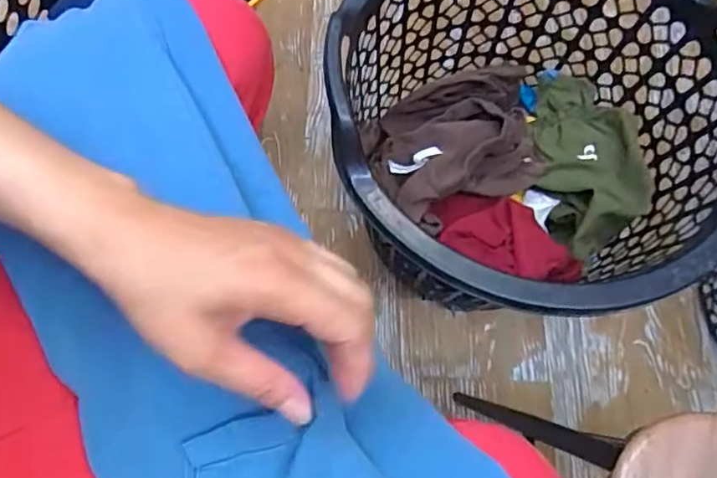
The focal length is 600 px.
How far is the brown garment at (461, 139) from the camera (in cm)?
77.6
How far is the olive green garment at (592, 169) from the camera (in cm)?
80.2
